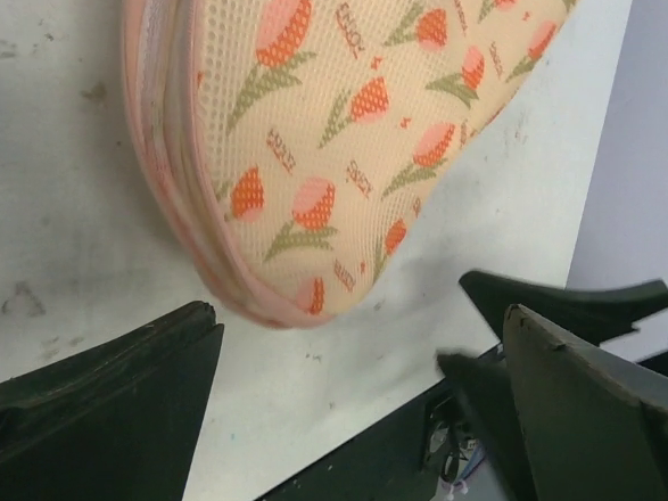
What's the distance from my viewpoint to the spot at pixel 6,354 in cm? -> Roughly 17.1cm.
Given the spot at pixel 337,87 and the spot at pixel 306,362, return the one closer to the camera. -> The spot at pixel 337,87.
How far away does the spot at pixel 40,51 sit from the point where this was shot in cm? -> Roughly 15.5cm.
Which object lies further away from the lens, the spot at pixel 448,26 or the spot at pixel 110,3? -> The spot at pixel 448,26.
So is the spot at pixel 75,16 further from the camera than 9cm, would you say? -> Yes.
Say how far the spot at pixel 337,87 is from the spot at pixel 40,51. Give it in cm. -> Roughly 9.7cm.
